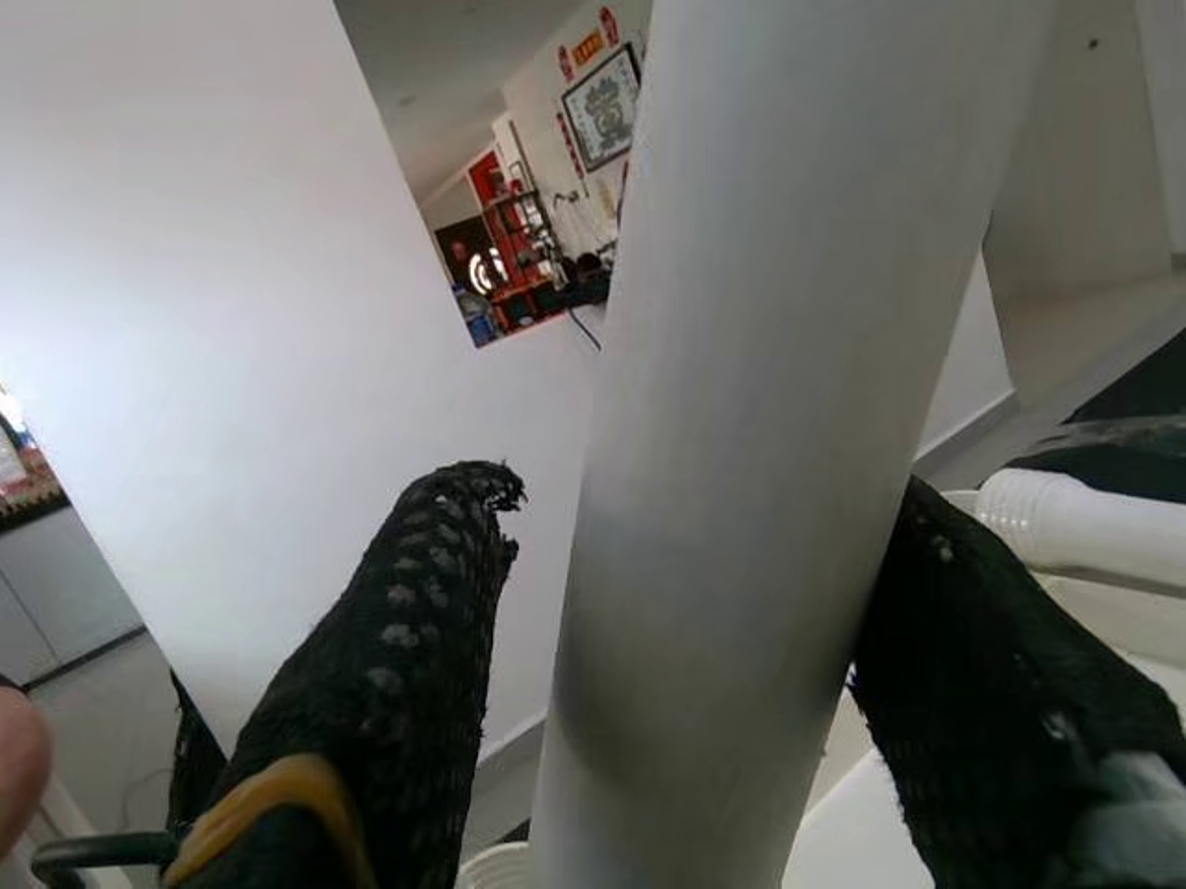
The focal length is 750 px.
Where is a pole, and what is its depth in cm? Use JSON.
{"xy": [821, 139], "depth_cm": 5.9}
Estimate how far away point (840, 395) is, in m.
0.065
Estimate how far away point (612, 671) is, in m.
0.078
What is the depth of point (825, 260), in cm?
6.2
